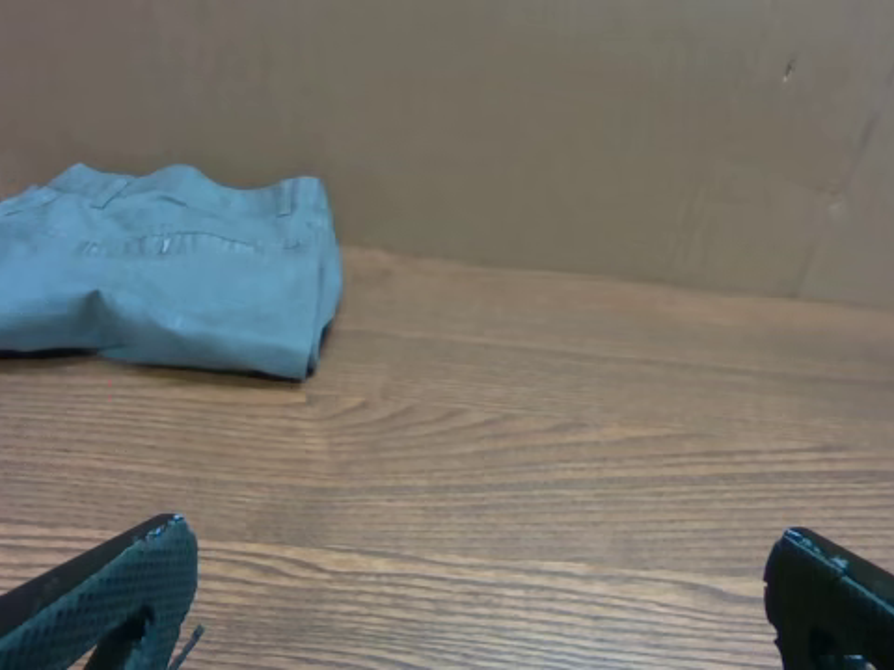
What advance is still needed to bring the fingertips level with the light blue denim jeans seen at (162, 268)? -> The light blue denim jeans seen at (162, 268) is 33.1 cm ahead.
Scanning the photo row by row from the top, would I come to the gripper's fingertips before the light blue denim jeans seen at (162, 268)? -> No.
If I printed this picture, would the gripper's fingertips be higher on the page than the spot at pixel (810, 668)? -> Yes.
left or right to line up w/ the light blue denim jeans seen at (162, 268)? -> Left for the light blue denim jeans seen at (162, 268).
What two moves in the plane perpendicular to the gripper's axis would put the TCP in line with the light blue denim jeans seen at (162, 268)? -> In the gripper's frame, pointing the fingers straight at the light blue denim jeans seen at (162, 268) calls for a shift of 22.9 cm to the left and 7.2 cm down.
